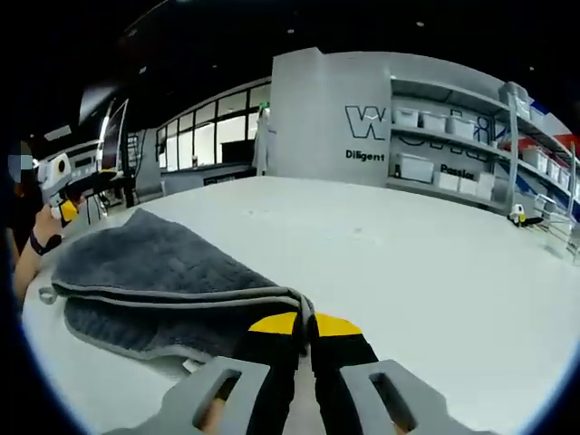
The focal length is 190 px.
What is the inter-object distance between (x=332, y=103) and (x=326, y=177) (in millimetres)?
1066

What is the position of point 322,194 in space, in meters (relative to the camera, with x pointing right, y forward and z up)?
(0.067, 0.629, 0.108)

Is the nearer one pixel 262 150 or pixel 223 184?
pixel 223 184

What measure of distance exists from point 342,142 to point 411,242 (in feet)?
7.900

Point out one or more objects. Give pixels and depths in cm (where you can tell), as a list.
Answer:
- worktop (435, 263): 22.4 cm
- grey towel (154, 272)

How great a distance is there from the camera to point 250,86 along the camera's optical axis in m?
3.127

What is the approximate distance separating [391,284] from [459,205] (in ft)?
2.484

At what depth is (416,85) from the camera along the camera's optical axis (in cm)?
133.2

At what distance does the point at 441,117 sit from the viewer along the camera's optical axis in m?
1.350

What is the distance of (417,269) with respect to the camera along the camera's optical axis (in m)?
0.213

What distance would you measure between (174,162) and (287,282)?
21.518 ft

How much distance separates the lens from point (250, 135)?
3546 mm

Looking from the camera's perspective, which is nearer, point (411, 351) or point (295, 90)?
point (411, 351)

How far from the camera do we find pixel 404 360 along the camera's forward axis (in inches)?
3.95

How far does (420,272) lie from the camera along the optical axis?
0.678 feet

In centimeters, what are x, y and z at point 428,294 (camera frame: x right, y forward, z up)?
(13.6, 16.6, -7.3)

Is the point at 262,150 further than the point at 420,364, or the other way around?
the point at 262,150

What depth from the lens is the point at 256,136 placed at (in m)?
2.395
